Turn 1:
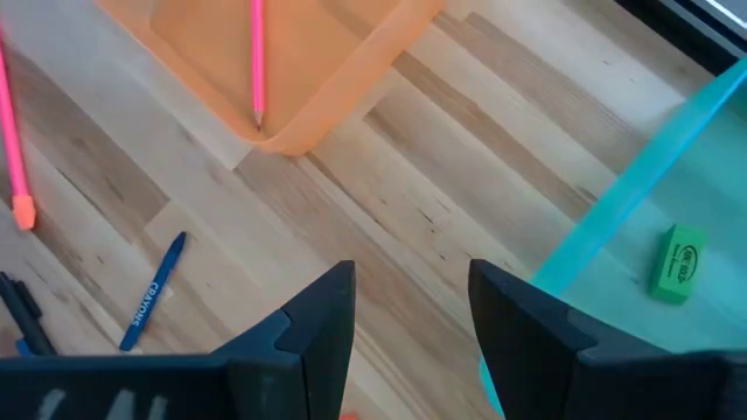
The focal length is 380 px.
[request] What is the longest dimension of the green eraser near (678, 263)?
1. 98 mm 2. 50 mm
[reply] 2.
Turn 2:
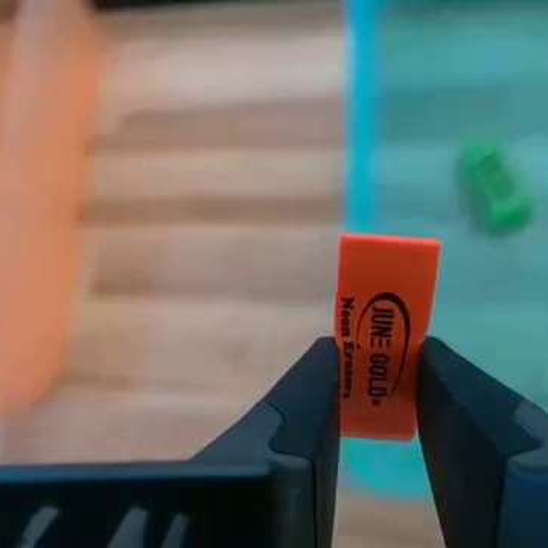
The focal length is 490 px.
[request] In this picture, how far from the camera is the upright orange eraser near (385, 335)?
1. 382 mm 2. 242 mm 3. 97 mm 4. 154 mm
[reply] 3.
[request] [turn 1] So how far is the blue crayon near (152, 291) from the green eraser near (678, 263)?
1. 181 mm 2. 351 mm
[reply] 2.
